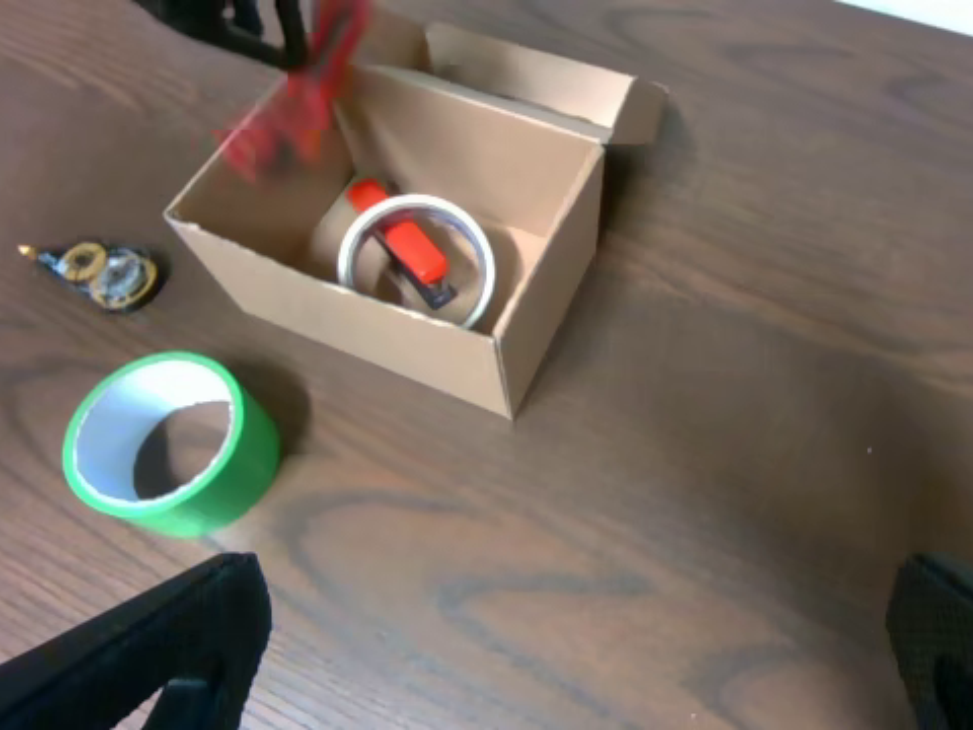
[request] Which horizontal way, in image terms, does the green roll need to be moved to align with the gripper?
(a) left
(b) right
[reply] b
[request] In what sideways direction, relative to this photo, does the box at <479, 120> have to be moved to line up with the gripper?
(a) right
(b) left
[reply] a
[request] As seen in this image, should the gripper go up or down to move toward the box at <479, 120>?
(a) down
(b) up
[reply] b
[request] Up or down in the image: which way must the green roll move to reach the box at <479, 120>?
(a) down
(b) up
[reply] b
